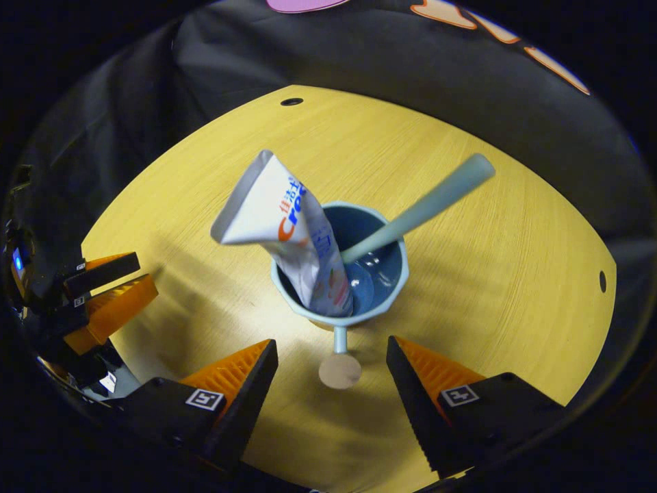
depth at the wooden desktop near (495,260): 7 inches
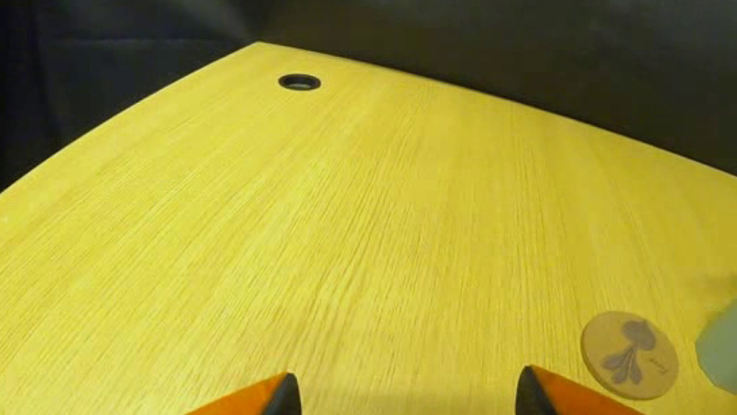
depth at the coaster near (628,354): 10 inches
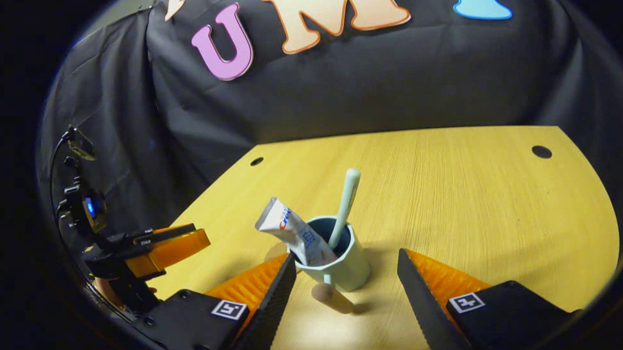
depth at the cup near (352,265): 7 inches
